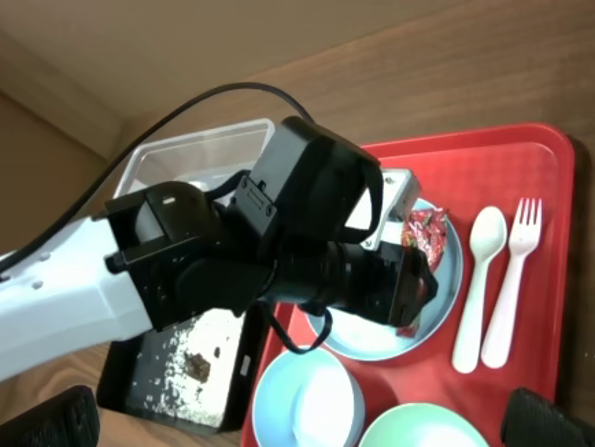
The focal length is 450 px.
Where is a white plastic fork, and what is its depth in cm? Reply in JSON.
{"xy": [528, 218], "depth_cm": 40.8}
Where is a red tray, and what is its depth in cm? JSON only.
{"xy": [479, 169], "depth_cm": 46.6}
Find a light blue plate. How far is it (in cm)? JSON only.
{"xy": [363, 340], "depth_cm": 46.3}
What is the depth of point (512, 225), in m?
0.423
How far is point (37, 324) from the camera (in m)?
0.232
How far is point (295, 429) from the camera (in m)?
0.470
